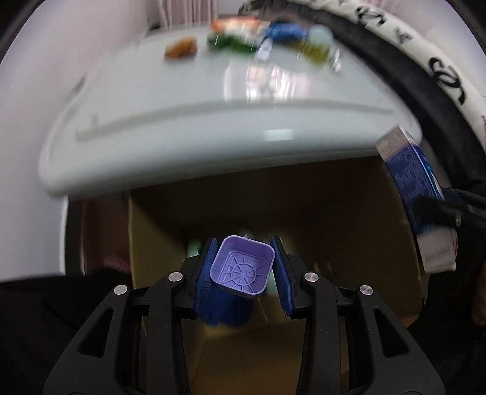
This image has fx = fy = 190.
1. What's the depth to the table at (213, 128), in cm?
16.6 cm
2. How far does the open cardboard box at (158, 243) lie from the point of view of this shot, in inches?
9.8 in
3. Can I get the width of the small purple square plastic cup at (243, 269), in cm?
3.0 cm
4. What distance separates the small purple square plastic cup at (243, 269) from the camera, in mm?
94 mm
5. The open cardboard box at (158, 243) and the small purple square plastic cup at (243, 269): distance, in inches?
8.0 in
